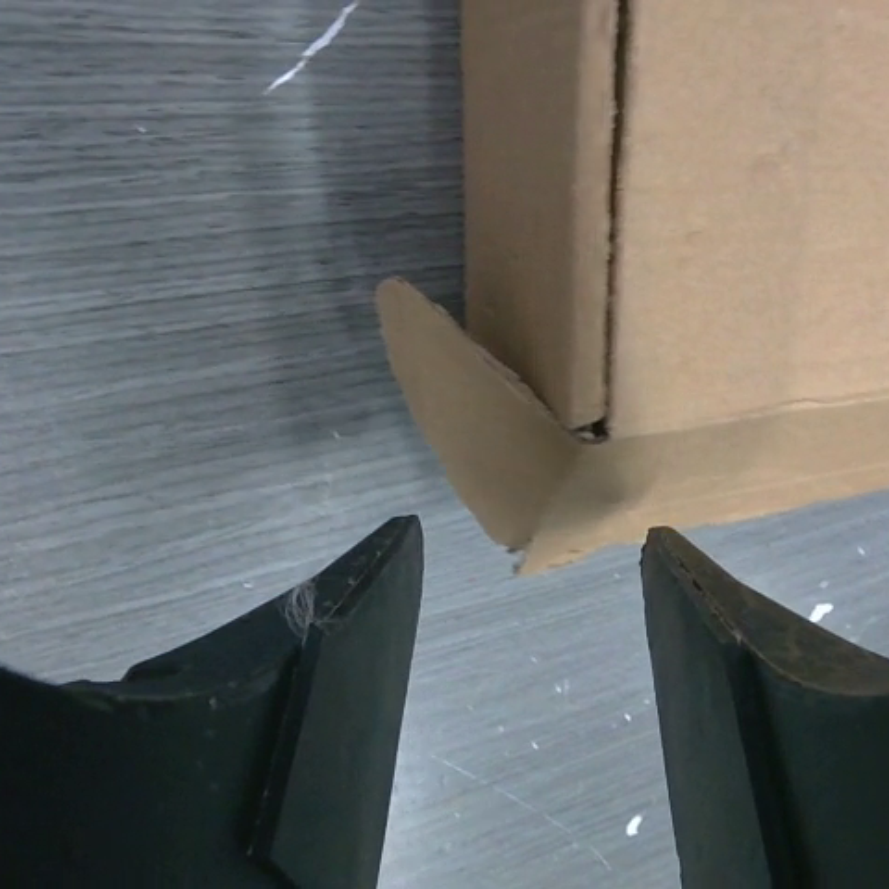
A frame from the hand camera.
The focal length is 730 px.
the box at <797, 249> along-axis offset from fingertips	4 cm.
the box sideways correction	Right: 5 cm.
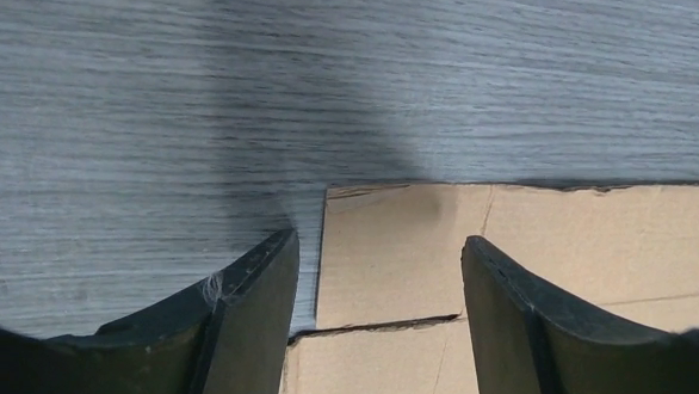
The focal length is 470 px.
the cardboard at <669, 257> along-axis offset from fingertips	3 cm.
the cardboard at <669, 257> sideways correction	Right: 13 cm.
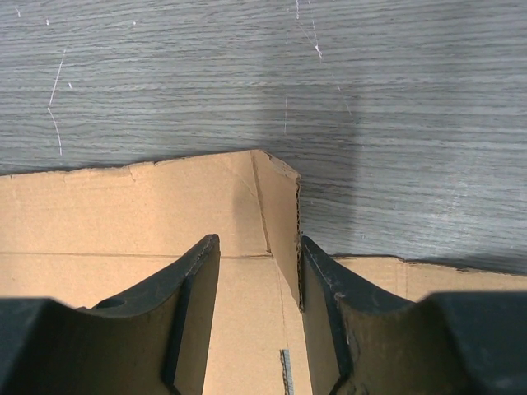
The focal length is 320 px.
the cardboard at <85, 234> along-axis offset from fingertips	4 cm.
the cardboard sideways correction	Left: 11 cm.
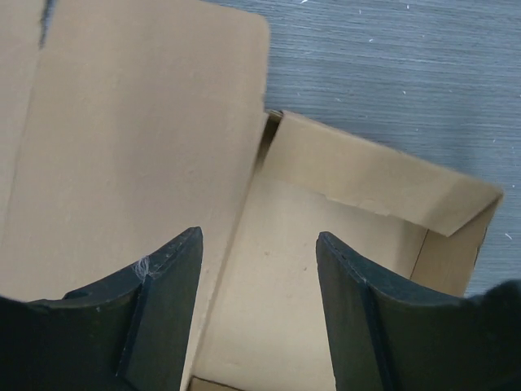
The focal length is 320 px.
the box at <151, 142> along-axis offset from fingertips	12 cm.
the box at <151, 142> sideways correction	Left: 9 cm.
